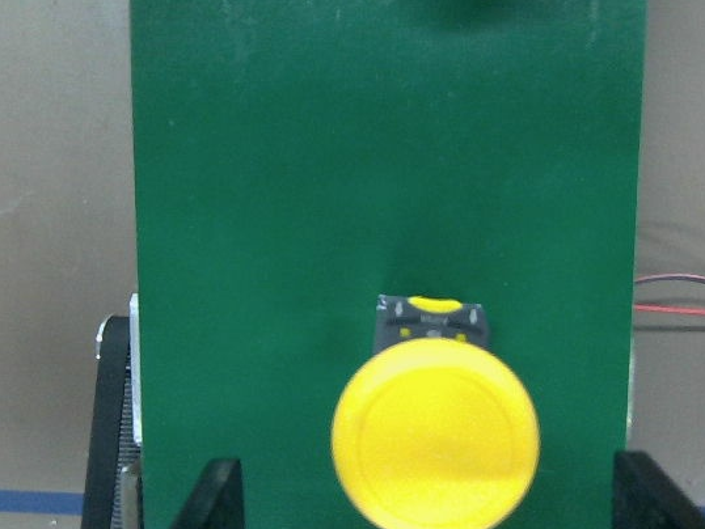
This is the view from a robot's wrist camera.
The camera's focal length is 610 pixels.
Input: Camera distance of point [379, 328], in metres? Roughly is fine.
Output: 0.17 metres
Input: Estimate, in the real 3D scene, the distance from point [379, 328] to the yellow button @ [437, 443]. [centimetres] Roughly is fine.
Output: 4 centimetres
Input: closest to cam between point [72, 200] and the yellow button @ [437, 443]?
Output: The yellow button @ [437, 443]
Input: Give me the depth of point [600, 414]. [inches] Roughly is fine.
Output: 7 inches
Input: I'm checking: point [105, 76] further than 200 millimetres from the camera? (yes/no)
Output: Yes
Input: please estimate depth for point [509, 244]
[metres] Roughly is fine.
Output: 0.18 metres
